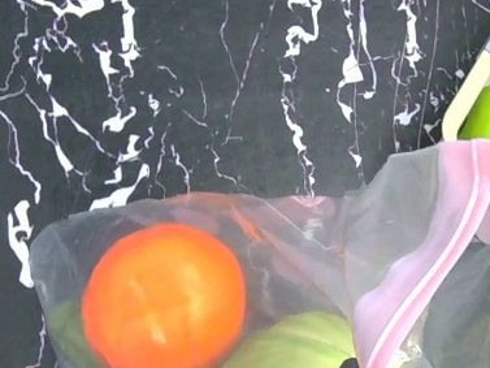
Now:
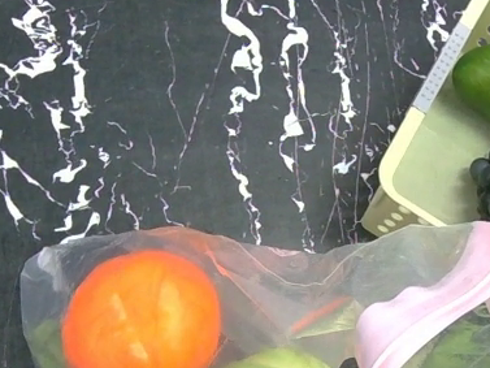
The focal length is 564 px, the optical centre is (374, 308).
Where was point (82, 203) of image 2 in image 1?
[132, 154]
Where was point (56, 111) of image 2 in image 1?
[105, 54]
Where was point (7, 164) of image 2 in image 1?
[56, 111]
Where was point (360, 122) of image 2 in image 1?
[426, 67]
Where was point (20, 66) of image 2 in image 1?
[68, 5]
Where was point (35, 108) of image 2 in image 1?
[84, 51]
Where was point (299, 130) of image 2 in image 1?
[359, 76]
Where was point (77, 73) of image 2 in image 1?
[126, 11]
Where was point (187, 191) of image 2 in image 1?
[239, 142]
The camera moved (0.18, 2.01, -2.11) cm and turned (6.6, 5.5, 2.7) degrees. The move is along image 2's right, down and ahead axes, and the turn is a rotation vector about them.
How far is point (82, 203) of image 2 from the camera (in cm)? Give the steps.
Same point in image 1: (132, 154)
Lens distortion: small
Without the rotation = (132, 154) rotated by (-6.6, -5.5, -2.7) degrees = (66, 229)
Shift in y = 229 - 203 = 26 px
Pixels from centre = 229 - 308 = -79 px
Depth = (focal length * move down - pixels from centre * move ahead) / shift = (564 * 2.01 - (-79) * (-2.11)) / 26 = (1133.64 - 166.69) / 26 = 966.95 / 26 = 37.2 cm
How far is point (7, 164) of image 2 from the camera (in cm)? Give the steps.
Same point in image 1: (56, 111)
Lens distortion: too large to triangulate
Depth ~ 35.6 cm
